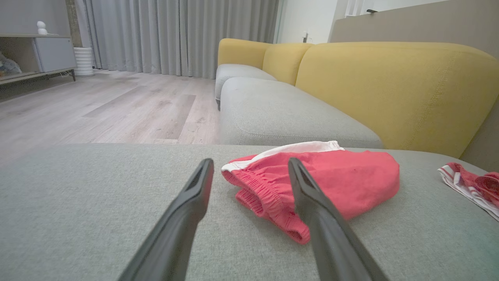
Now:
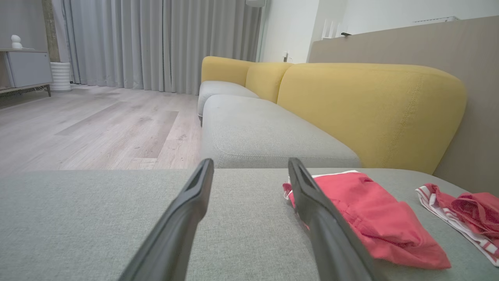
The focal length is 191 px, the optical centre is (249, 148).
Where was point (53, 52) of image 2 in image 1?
[75, 37]
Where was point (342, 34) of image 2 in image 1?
[367, 11]
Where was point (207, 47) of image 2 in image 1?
[224, 30]
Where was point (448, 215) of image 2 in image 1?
[473, 194]
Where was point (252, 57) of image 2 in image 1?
[270, 39]
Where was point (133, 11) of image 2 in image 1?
out of view
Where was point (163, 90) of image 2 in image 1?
[180, 74]
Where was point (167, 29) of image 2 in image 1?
[183, 11]
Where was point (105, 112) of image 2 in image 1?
[127, 96]
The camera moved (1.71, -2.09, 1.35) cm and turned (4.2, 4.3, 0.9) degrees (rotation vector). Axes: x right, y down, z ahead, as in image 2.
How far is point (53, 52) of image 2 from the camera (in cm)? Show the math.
In image 1: (75, 37)
Lens distortion: too large to triangulate
Estimated depth ≈ 221.2 cm
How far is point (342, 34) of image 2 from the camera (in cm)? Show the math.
In image 1: (367, 11)
Lens distortion: too large to triangulate
Estimated depth ≈ 133.8 cm
